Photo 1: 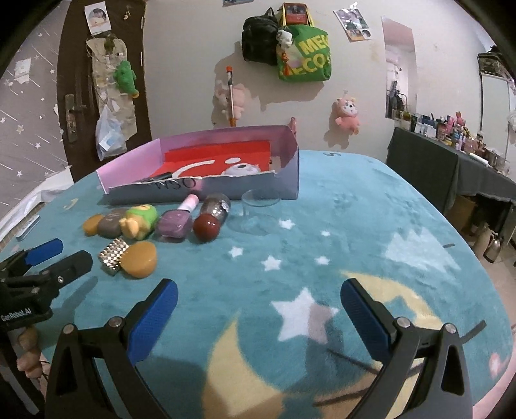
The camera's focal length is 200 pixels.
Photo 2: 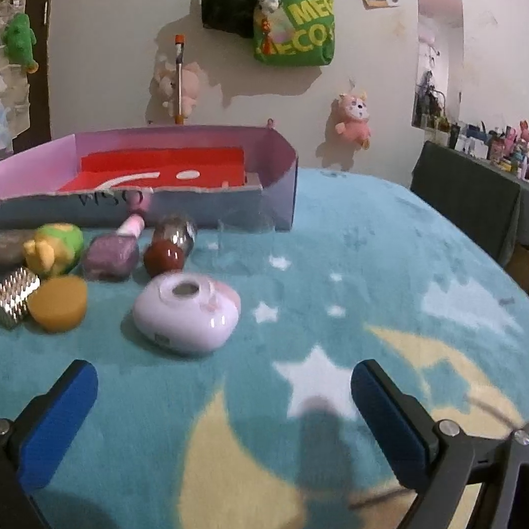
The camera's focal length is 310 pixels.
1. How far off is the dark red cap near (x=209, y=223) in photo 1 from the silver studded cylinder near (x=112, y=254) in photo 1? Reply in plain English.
Around 9.9cm, point to point.
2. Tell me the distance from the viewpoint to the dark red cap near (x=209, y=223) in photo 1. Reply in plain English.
The dark red cap near (x=209, y=223) in photo 1 sits about 17.8cm away.
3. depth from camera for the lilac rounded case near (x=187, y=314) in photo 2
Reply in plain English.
Its depth is about 13.6cm.
